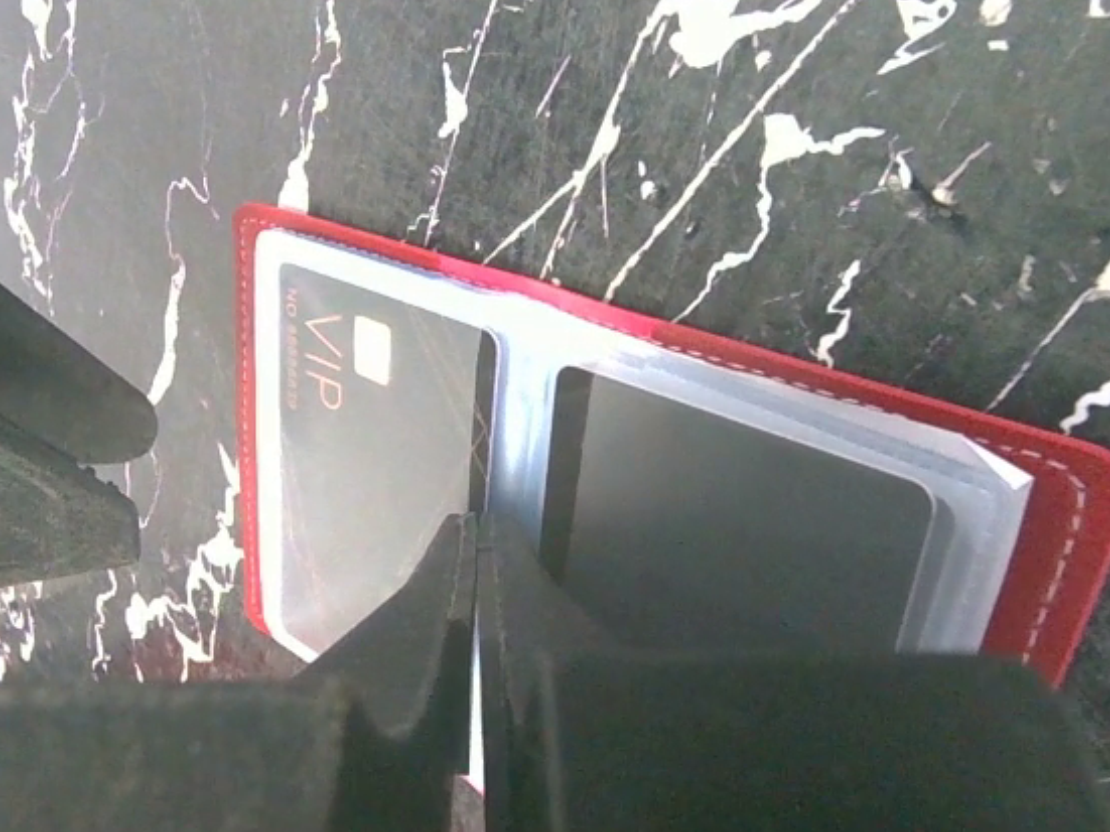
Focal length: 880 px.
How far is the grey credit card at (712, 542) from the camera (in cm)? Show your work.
Physical span ≈ 5.3 cm
Opposite edges: (547, 488), (906, 607)
Span in the image = sqrt((906 - 547)^2 + (607 - 488)^2) = 378 px
Distance from the camera = focal length * physical span / span in the image = 880 * 5.3 / 378 = 12.3 cm
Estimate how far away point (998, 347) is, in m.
0.10
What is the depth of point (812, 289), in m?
0.11
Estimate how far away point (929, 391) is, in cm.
10.3
